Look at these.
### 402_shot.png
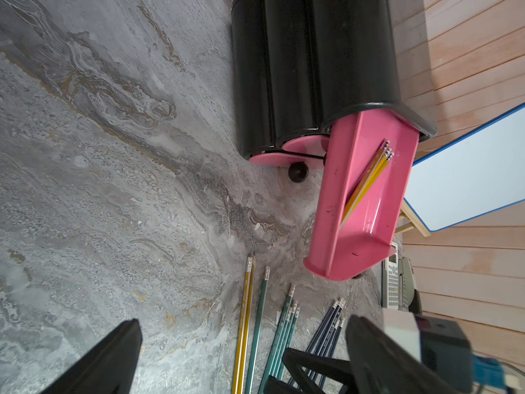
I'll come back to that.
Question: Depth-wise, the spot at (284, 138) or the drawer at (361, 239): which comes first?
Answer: The spot at (284, 138) is the nearer one.

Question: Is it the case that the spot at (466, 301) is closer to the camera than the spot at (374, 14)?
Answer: no

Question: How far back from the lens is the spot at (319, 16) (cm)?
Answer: Looks like 20.8 cm.

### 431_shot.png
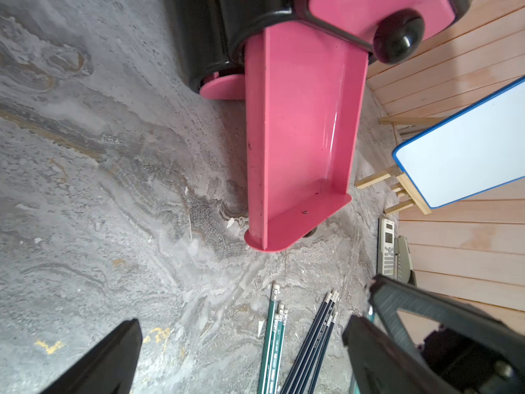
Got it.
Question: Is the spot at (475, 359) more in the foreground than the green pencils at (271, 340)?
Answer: yes

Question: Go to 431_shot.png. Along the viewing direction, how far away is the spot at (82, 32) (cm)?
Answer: Approximately 15.2 cm.

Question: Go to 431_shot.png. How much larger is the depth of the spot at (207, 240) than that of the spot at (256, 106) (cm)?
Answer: Estimated 5.7 cm.

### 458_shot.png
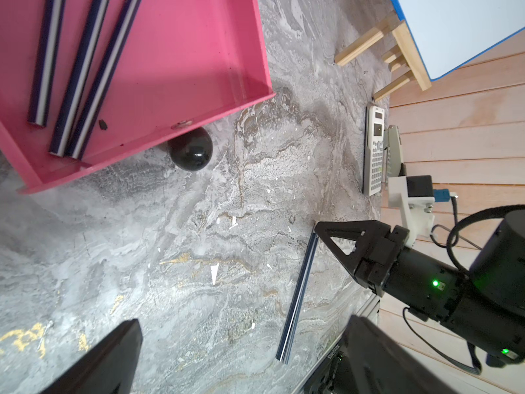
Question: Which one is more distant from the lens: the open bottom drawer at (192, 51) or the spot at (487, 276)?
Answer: Farther: the spot at (487, 276)

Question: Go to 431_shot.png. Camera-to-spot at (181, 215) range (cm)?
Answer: Close to 20.1 cm.

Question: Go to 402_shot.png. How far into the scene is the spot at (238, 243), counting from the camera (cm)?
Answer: Somewhere near 28.8 cm.

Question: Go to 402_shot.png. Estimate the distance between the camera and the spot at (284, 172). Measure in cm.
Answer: That's 36.8 cm.

